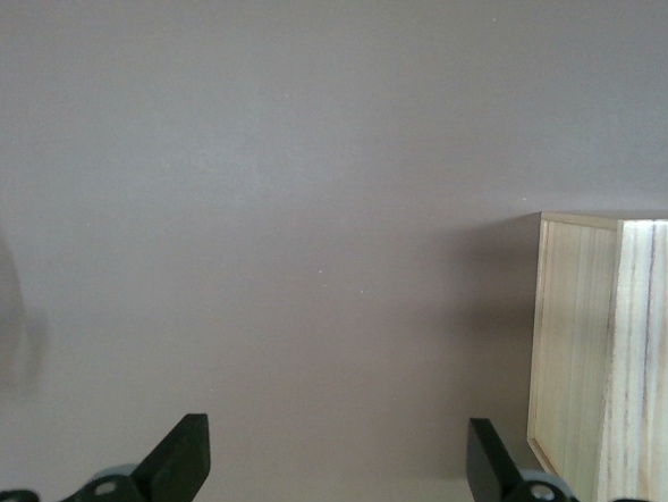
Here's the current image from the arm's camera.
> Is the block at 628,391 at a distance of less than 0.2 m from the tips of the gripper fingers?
No
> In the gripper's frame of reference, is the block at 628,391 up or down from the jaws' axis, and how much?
Down 0.072 m
